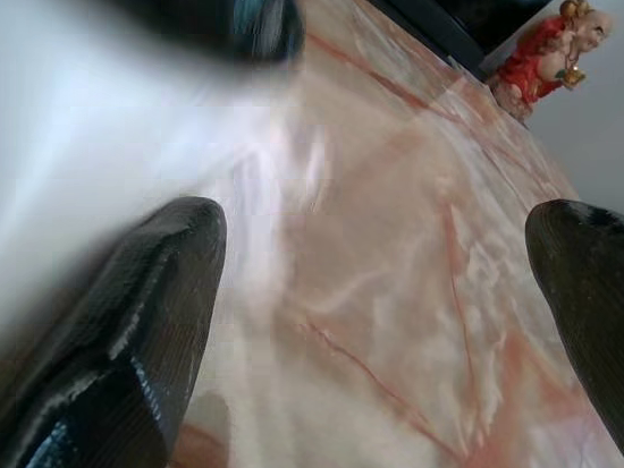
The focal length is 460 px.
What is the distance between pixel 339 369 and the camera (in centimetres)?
13.8

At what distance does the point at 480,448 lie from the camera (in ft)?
0.556

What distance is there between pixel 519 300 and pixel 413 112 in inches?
5.88

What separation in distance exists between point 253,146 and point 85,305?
0.109 m

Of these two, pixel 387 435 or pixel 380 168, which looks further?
pixel 380 168

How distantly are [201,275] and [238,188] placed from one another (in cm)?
6.3

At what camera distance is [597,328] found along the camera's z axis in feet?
0.258

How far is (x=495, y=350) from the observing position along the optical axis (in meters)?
0.220

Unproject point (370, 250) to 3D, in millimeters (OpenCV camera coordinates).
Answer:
(24, 7, 187)

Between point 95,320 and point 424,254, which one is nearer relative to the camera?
point 95,320

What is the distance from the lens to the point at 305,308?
0.141 metres

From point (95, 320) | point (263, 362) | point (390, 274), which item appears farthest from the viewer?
point (390, 274)

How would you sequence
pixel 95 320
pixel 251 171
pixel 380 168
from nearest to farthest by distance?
1. pixel 95 320
2. pixel 251 171
3. pixel 380 168

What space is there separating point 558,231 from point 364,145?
156 millimetres

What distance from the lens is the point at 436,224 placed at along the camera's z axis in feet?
0.822

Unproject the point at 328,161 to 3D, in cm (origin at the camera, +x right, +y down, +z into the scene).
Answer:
(0.7, -3.2, 20.0)

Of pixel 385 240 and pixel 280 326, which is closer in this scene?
pixel 280 326

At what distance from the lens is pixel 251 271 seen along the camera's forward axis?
0.431 feet

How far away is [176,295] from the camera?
6.8 centimetres

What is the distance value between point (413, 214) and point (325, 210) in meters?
0.075

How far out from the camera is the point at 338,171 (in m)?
0.202

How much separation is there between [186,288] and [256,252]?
0.208 ft

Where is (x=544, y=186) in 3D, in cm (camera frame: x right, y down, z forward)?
(27.0, -5.5, 52.9)
